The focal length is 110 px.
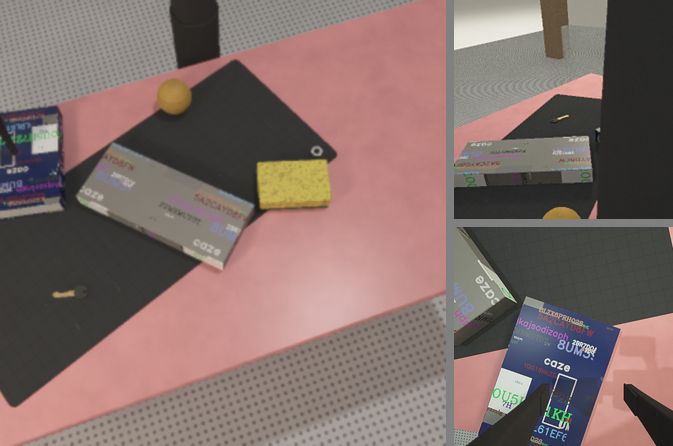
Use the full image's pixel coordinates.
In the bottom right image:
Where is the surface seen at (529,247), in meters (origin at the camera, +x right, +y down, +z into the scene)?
(-0.048, -0.131, 0.172)

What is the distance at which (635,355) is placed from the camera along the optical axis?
5.92 inches

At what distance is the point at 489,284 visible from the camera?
15.0cm

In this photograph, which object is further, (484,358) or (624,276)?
(484,358)

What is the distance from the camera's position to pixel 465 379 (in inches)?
7.32

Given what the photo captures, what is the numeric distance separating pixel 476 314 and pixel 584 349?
0.456ft

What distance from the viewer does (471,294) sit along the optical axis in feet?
0.502

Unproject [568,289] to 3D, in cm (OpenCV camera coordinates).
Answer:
(0.9, -6.9, 16.4)

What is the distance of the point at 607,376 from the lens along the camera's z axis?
0.156 metres

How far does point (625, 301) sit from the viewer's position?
0.499 ft

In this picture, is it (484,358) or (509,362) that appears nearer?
(509,362)

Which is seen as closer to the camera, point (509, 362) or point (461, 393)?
point (509, 362)

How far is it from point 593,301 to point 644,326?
0.084 meters

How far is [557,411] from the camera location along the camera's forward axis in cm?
13.6

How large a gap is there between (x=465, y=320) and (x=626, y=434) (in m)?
0.267

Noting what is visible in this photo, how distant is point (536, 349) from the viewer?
14.0 cm

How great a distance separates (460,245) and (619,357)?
25.2cm

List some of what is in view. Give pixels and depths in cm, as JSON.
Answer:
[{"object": "book", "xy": [558, 362], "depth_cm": 13.6}]
